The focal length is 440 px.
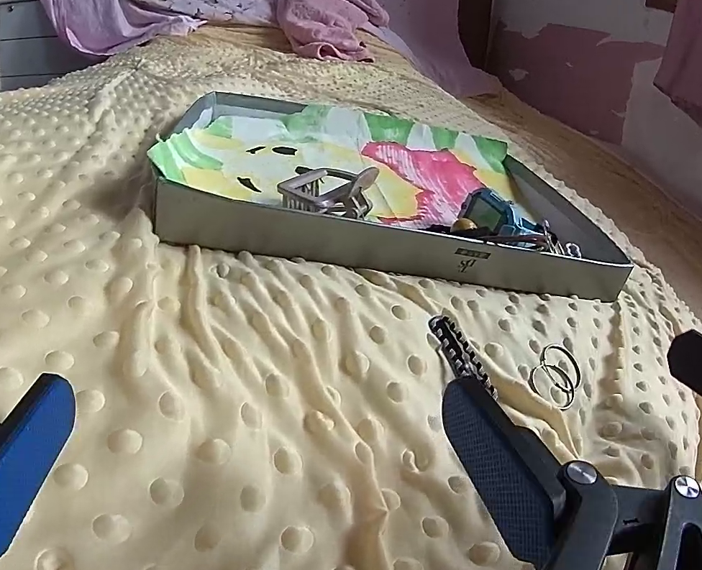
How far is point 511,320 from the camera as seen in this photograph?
0.245 m

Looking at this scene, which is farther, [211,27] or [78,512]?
[211,27]

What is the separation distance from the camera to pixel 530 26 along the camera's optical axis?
1477mm

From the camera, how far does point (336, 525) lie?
13.3 cm

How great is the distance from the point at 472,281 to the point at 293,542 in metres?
0.190

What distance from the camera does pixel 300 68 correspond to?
829 mm

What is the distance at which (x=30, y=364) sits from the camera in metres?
0.125

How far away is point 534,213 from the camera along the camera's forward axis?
42.1 cm

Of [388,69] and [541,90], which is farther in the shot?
[541,90]

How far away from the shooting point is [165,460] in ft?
0.409

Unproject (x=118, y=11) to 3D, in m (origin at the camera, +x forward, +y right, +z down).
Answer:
(0.974, -0.641, -0.799)

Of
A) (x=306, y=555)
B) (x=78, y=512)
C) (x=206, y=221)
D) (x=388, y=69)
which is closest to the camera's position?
(x=78, y=512)

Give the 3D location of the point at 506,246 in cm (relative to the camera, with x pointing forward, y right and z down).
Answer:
(25.6, 9.5, -2.1)

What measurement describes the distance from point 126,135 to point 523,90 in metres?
1.697

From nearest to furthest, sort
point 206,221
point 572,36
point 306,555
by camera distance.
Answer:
1. point 306,555
2. point 206,221
3. point 572,36

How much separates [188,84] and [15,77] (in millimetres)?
1085

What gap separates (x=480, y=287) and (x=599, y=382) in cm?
9.6

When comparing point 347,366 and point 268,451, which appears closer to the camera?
point 268,451

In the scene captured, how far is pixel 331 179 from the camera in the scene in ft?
0.980

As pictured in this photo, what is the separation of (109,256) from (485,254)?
20.7 cm

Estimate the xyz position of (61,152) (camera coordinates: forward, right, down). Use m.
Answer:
(0.248, -0.197, -0.091)

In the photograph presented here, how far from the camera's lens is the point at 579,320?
10.40 inches

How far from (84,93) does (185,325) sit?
377 millimetres
